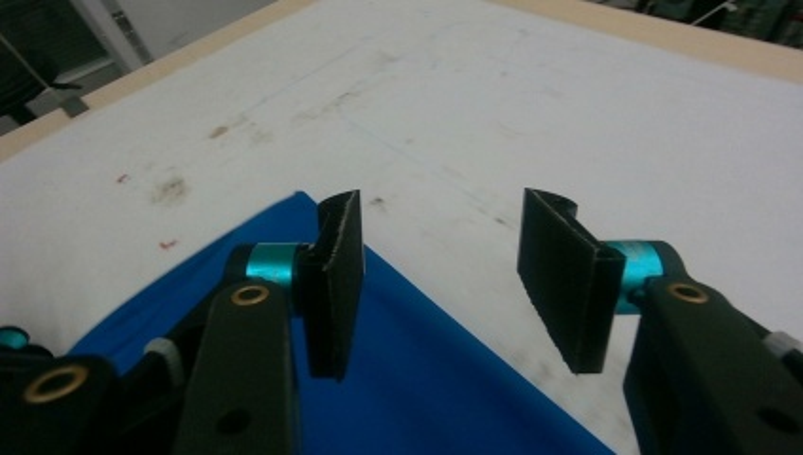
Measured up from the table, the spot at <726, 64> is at 0 millimetres.
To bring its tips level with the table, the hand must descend 92 millimetres.
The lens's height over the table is 183 millimetres.
